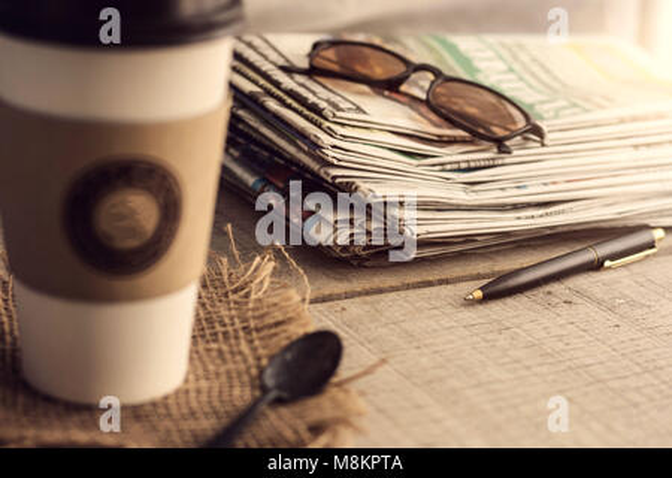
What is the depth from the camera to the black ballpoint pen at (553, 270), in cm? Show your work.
Edge pixels: (468, 294), (664, 238)
Physical size parallel to the image plane ≈ 8.7 cm
Size in the image = √((664 - 468)² + (294 - 238)²) = 204 px
Focal length ≈ 1840 px
Depth = focal length · physical size / size in the image = 1840 · 8.7 / 204 = 78.5 cm
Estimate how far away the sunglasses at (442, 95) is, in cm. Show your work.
Edge pixels: (313, 42), (546, 139)
Physical size parallel to the image plane ≈ 11.6 cm
Size in the image = √((546 - 313)² + (139 - 42)²) = 252 px
Depth = focal length · physical size / size in the image = 1840 · 11.6 / 252 = 84.7 cm
